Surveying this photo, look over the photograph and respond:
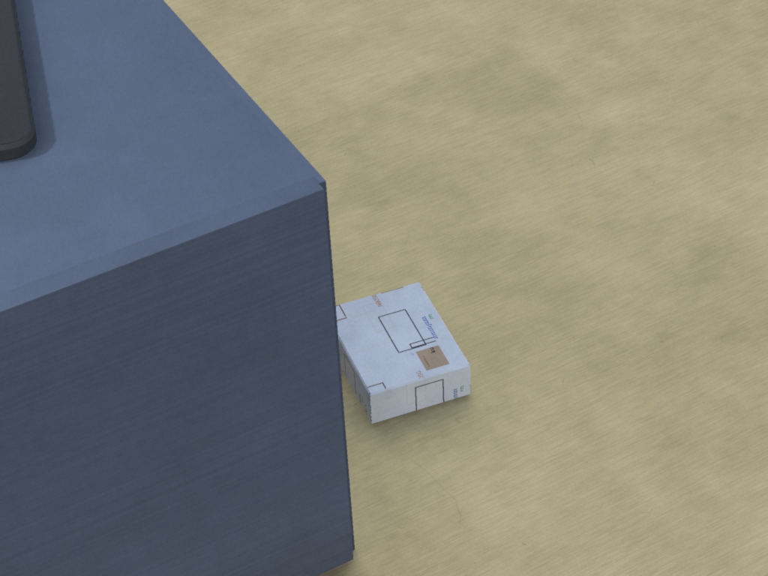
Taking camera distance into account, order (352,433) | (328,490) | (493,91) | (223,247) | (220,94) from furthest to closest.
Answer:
(493,91) > (352,433) > (328,490) > (220,94) > (223,247)

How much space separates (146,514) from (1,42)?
218 mm

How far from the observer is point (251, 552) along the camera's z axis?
88.5cm

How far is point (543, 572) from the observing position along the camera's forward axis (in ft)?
3.002

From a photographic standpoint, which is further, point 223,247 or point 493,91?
point 493,91

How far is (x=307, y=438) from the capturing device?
858 mm

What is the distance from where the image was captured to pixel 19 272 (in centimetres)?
74.6

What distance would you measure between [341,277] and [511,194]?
0.396ft

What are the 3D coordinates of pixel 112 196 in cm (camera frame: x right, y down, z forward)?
(-11.0, -3.7, 77.9)

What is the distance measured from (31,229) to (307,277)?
0.380 ft

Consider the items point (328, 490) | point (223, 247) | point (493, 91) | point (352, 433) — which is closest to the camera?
point (223, 247)

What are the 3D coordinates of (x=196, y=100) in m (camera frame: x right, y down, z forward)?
(-0.080, -0.080, 0.826)

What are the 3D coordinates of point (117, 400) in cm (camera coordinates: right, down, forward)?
(-10.9, 4.6, 78.6)

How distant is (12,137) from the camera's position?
2.618 feet

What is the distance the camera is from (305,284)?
0.802 meters

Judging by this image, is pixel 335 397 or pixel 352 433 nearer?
pixel 335 397

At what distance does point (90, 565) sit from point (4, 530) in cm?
5.3

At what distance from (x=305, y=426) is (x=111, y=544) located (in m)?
0.099

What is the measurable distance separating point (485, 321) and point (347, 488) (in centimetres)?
18.8

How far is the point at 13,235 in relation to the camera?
0.763 meters

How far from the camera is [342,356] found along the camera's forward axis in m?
1.015

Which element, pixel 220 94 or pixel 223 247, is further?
pixel 220 94

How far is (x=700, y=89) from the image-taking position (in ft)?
3.941
